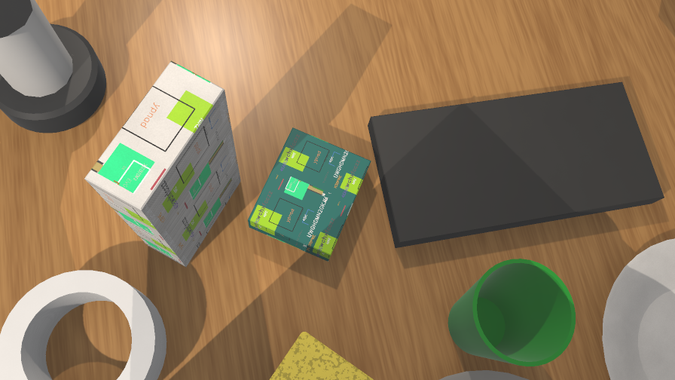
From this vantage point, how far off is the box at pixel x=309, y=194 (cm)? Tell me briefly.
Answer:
49.9 centimetres or so.
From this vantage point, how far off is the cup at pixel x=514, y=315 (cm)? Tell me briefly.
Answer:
48.8 centimetres or so.
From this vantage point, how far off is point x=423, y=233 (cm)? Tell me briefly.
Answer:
50.4 centimetres or so.
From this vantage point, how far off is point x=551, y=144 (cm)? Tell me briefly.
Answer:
54.2 centimetres or so.
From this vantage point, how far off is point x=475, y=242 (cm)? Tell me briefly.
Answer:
52.9 centimetres or so.
